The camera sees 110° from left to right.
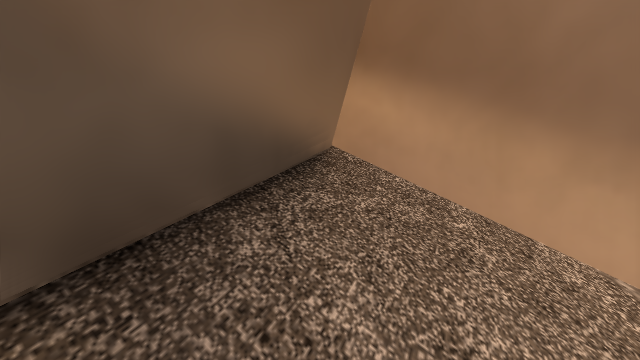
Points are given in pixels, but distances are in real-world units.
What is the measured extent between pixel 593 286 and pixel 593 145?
31.44 inches

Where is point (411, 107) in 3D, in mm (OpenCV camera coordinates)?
(398, -315, 991)

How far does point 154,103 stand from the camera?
5.10 inches

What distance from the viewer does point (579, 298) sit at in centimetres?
23.3

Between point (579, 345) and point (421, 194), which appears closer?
point (579, 345)

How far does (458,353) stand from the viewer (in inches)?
6.27

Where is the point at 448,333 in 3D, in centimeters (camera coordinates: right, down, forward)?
(9.6, 11.4, 17.0)

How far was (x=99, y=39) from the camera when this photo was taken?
0.329 ft

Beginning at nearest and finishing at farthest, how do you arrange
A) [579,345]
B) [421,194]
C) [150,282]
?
[150,282], [579,345], [421,194]

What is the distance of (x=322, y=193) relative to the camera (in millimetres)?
286

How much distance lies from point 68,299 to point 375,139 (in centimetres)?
111.1

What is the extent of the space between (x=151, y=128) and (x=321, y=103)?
19.1 centimetres

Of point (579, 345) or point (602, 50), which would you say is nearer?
point (579, 345)

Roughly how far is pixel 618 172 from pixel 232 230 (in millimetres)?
1169

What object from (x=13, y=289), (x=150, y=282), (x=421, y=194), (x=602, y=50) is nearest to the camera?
(x=13, y=289)

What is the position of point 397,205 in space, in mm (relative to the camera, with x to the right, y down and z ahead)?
(103, 34, 302)

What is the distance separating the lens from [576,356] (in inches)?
7.00

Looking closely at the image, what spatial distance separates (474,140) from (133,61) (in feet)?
3.517

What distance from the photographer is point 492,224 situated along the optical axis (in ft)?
1.039

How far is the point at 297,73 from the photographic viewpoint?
220mm

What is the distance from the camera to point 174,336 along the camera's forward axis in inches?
5.16

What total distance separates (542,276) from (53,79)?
41.2cm

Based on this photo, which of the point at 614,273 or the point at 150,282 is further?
the point at 614,273
